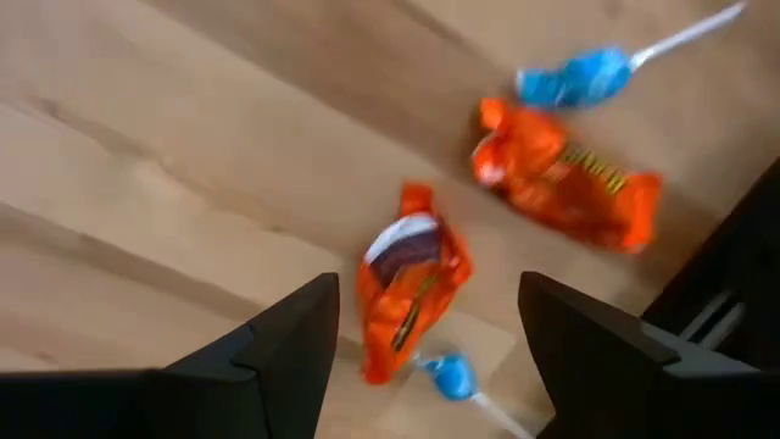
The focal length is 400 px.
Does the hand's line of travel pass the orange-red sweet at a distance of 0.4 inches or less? No.
